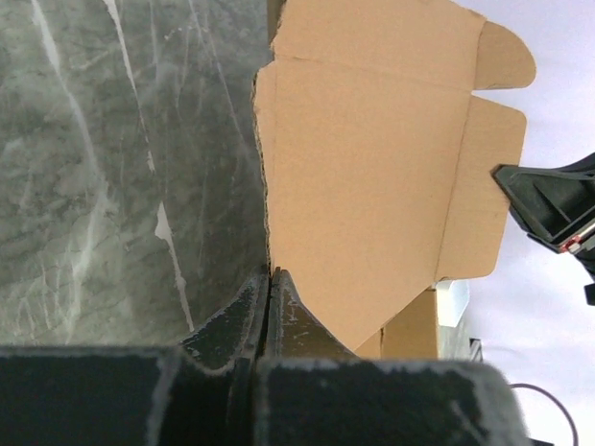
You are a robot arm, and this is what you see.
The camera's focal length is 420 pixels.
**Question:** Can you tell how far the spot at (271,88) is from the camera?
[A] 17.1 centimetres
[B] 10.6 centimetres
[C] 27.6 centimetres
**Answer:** A

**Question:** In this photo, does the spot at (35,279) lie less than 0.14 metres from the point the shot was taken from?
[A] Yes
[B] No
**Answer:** B

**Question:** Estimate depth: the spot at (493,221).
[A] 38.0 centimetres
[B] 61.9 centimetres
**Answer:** A

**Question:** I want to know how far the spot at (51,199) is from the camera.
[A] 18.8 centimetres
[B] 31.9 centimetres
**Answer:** A

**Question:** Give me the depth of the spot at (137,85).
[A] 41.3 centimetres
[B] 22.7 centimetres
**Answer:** B

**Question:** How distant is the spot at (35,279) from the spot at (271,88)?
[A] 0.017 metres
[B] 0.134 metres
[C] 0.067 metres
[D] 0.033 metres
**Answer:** B

